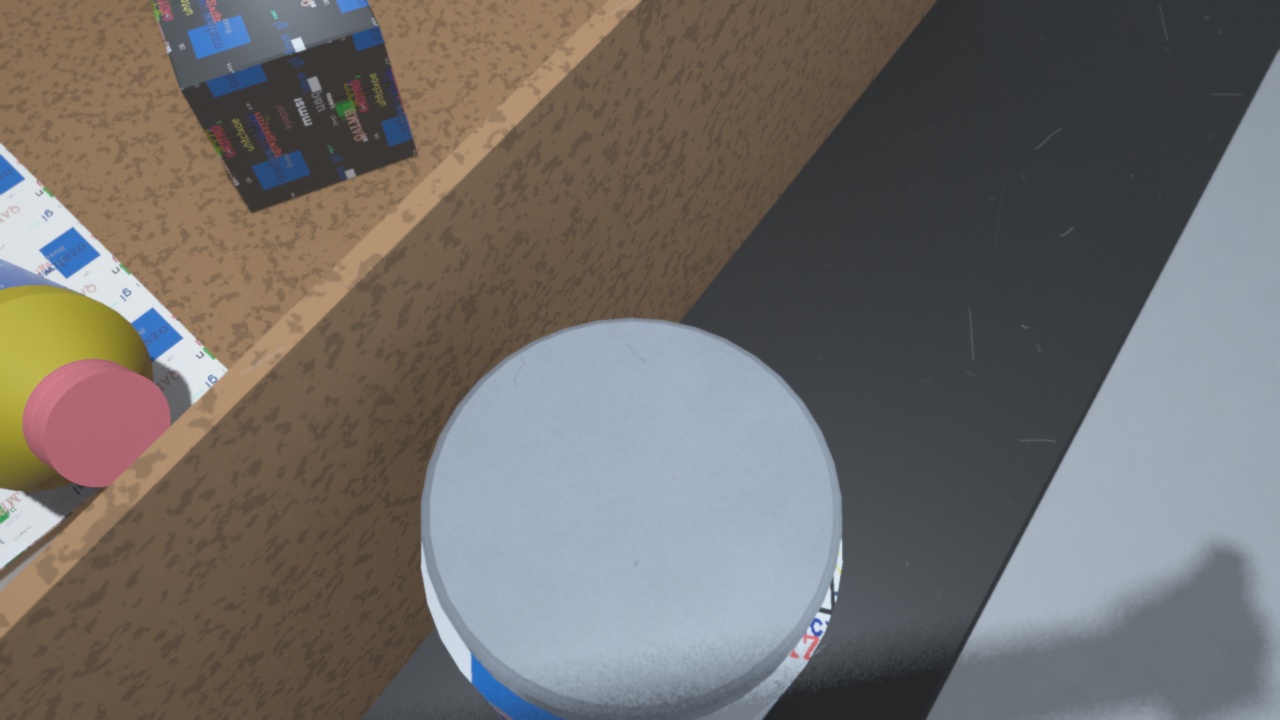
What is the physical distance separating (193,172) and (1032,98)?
351 millimetres

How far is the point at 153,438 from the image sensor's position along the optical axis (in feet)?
0.823

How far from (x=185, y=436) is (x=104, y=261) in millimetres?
235

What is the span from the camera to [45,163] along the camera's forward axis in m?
0.393

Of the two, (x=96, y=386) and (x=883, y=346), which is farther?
(x=883, y=346)

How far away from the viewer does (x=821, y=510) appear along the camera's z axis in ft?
0.586

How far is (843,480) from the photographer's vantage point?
33.4 cm

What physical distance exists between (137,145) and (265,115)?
0.089 metres

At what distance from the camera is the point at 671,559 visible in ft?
0.571

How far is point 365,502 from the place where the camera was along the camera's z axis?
8.63 inches

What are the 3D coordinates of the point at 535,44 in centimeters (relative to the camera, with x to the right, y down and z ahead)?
(-4.6, -13.8, 42.6)

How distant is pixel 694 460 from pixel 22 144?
1.168 feet

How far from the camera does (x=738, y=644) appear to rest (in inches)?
6.58

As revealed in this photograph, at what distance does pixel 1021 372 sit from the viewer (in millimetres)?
354

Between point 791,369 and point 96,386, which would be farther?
point 791,369

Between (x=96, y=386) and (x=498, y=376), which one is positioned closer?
(x=498, y=376)

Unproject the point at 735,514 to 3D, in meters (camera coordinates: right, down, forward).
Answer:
(0.017, 0.028, 0.178)
